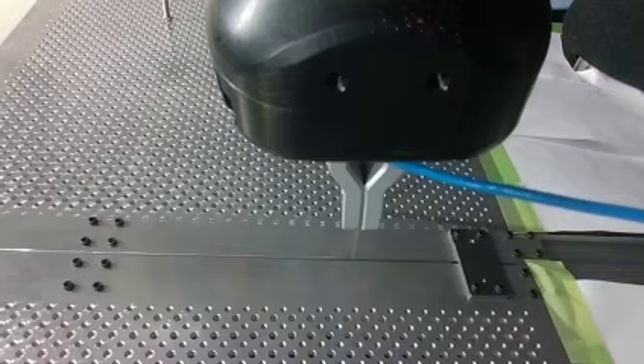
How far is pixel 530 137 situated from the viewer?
77.7 cm

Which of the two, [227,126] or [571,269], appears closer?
[571,269]

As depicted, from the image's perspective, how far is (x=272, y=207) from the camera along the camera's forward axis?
0.606 metres

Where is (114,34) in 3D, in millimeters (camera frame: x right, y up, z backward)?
(-388, 297, -846)

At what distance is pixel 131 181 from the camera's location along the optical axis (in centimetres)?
60.9

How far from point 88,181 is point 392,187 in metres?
0.406

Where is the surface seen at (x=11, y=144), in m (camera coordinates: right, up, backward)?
(-0.430, 0.070, -0.630)

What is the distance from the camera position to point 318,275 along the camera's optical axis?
0.542 metres

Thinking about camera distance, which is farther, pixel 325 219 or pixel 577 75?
pixel 577 75

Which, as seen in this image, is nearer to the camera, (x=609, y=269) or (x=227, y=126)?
(x=609, y=269)

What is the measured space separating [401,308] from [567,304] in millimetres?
201

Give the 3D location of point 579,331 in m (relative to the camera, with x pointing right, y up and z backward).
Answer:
(0.288, -0.154, -0.529)

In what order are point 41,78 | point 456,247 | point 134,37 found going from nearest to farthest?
point 456,247 → point 41,78 → point 134,37

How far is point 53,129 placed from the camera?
0.660m

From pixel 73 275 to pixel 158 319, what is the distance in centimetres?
11.0

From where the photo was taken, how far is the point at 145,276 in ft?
1.691

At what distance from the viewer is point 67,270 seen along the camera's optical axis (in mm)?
509

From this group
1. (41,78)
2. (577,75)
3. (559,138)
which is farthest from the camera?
(577,75)

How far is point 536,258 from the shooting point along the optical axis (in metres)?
0.595

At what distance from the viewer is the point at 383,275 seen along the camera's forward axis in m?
0.553

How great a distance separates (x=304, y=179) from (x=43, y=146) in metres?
0.360

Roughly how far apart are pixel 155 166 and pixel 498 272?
0.471m
